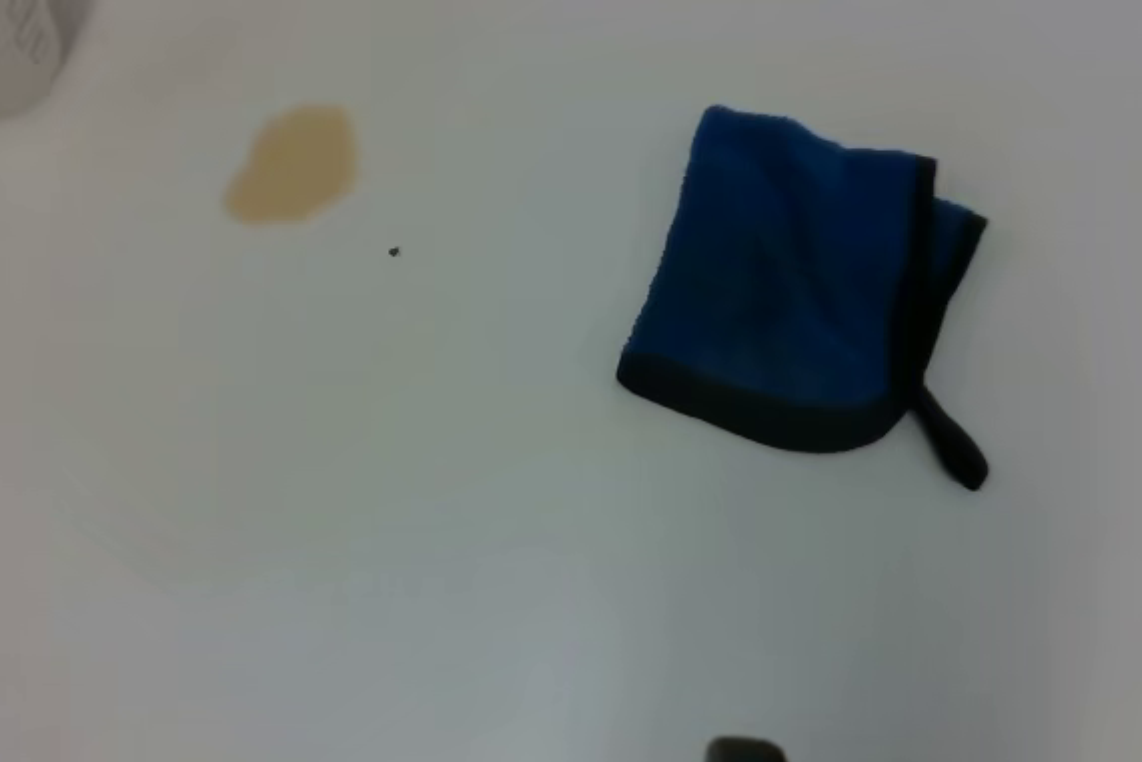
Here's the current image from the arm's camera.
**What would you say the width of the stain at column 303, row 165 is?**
4.4cm

